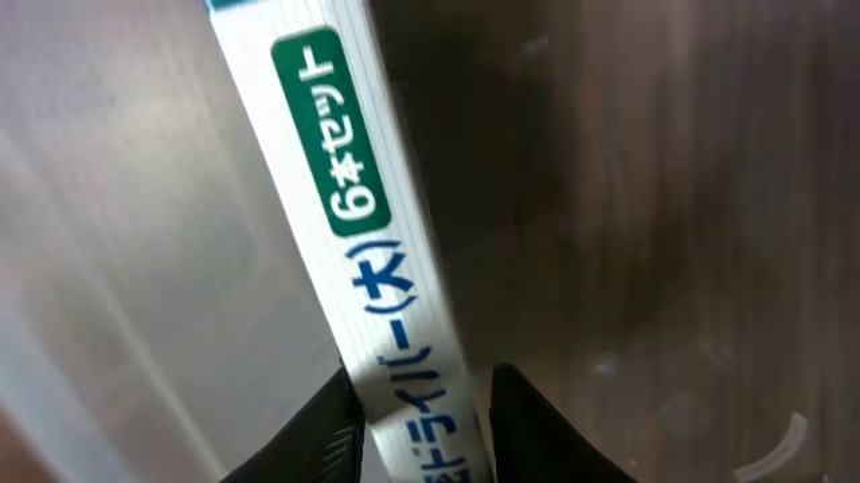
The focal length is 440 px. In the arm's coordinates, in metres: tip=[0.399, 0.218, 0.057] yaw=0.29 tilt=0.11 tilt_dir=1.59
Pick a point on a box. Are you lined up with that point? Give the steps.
Box: at (352, 201)
Going straight down, the gripper lands at: (425, 399)
Gap right in the image ≈ -0.012 m
Gap up in the image ≈ 0.046 m
Image right, in the arm's axes = (cos(yaw), sin(yaw)) = (cos(0.29), sin(0.29)) = (0.958, 0.286)
Image up, in the arm's axes = (-sin(yaw), cos(yaw)) = (-0.286, 0.958)
Move = gap right × image right + gap up × image up = -0.012 × (0.958, 0.286) + 0.046 × (-0.286, 0.958) = (-0.025, 0.041) m
New position = tip + move = (0.399, 0.218) + (-0.025, 0.041) = (0.374, 0.259) m
Distance to move = √((-0.025)² + 0.041²) = 0.048 m
Lined up (within 0.02 m)? 0.048 ≥ 0.02, so no
